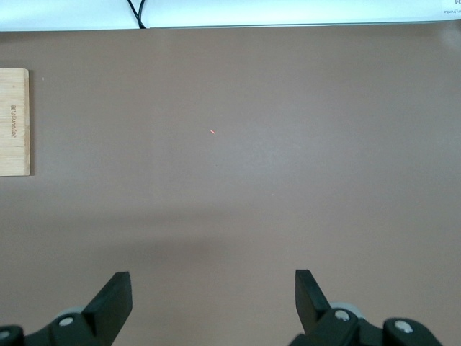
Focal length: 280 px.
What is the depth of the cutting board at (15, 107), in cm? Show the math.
Physical size ≈ 23.6 cm
Edge pixels: (15, 68), (15, 175)
Size in the image = 175 - 68 = 107 px
Distance from the camera = focal length × physical size / size in the image = 280 × 23.6 / 107 = 61.8 cm
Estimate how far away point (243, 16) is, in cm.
60.3
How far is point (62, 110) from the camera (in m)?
0.62
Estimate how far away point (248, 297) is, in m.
0.63
